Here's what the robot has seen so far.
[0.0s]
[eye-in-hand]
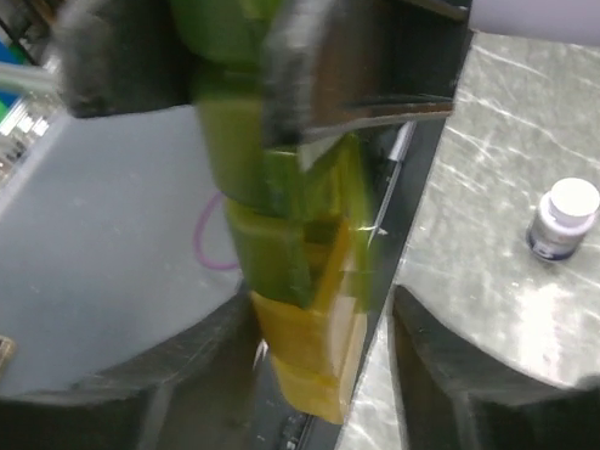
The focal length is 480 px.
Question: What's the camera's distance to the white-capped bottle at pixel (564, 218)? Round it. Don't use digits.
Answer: forty centimetres

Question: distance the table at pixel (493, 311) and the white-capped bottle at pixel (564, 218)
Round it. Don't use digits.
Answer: eleven centimetres

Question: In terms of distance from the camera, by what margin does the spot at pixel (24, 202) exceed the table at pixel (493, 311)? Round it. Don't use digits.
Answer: twenty centimetres

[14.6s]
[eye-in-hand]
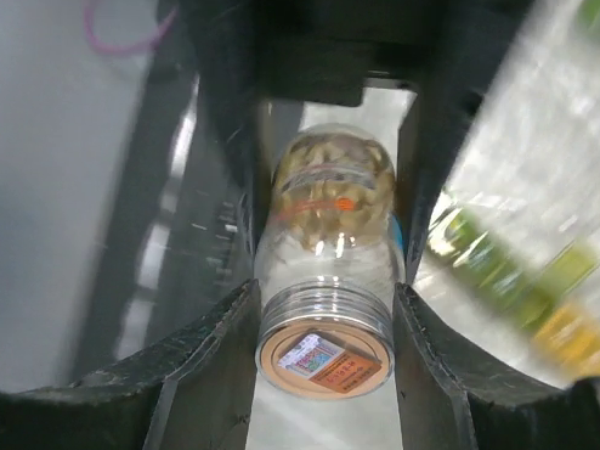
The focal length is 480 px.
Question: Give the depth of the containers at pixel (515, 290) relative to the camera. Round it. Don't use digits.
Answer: thirty-eight centimetres

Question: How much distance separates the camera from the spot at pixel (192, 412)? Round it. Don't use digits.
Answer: eight centimetres

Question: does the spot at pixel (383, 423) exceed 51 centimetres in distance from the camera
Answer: no

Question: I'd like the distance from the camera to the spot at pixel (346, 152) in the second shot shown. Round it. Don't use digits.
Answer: seventeen centimetres

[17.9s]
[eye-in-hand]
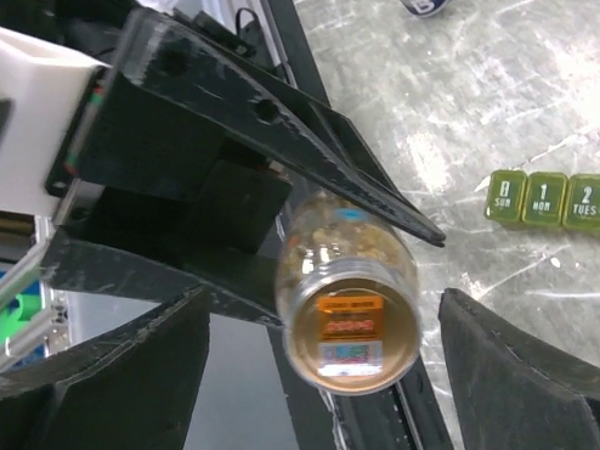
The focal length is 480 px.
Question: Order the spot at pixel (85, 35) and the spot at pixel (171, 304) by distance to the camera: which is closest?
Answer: the spot at pixel (171, 304)

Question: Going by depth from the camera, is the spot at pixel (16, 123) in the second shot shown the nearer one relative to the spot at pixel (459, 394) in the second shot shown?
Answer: no

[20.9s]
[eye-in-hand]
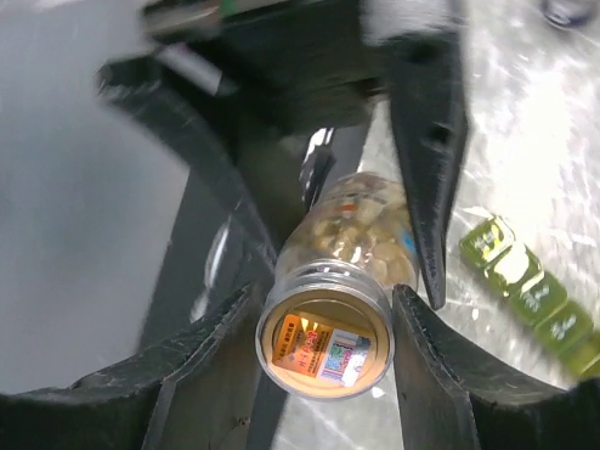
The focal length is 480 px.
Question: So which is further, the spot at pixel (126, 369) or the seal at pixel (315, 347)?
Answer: the seal at pixel (315, 347)

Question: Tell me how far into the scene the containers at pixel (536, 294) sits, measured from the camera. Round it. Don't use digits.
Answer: thirty-six centimetres

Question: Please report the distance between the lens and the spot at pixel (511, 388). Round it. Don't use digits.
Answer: seven centimetres

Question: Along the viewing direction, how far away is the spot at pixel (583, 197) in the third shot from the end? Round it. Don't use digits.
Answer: forty-one centimetres

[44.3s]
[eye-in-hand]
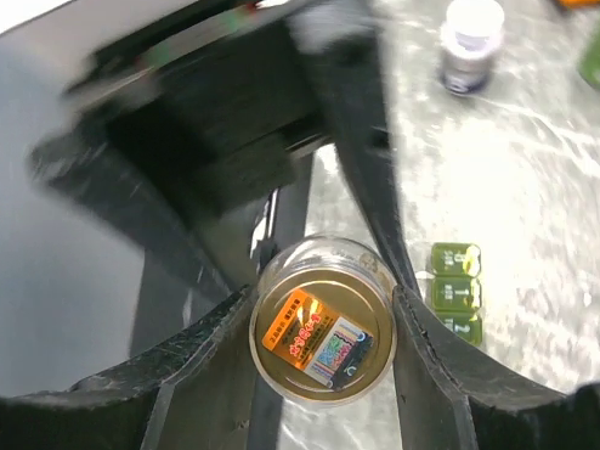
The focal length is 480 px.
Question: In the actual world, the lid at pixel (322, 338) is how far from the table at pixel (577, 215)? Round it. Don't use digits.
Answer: thirty-seven centimetres

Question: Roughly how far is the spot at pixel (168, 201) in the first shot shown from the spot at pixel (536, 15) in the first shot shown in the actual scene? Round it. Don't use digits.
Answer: fifty-four centimetres

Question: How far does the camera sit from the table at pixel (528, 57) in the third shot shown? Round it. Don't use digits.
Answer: forty centimetres

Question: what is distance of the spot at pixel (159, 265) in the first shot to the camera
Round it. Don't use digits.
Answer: fifty-six centimetres

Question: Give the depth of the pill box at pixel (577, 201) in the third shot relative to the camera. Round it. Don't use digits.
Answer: thirty-three centimetres

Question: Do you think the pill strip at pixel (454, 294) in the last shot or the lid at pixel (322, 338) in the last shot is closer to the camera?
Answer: the lid

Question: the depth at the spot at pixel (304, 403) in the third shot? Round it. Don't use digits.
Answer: forty-seven centimetres

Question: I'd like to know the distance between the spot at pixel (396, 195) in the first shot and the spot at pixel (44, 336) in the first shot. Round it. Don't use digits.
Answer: forty-two centimetres

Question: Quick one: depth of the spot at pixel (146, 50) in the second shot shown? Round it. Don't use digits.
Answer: forty-eight centimetres

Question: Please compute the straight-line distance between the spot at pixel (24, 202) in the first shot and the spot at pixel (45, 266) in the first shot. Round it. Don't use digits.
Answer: eleven centimetres

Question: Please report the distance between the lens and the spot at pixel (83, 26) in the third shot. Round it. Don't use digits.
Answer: twenty-five centimetres

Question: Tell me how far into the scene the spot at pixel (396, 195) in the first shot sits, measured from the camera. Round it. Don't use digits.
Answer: fifty-four centimetres

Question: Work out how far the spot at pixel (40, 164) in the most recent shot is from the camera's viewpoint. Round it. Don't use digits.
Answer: thirteen centimetres

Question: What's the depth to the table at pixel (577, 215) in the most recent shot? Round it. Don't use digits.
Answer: forty-one centimetres

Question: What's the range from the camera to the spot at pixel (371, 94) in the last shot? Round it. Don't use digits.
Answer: fourteen centimetres

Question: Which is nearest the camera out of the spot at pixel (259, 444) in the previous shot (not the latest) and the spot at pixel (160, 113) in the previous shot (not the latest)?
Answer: the spot at pixel (160, 113) in the previous shot (not the latest)

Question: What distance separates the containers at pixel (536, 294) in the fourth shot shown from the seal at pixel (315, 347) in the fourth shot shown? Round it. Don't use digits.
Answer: twenty-nine centimetres

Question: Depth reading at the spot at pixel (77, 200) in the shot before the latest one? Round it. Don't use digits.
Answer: fifty centimetres

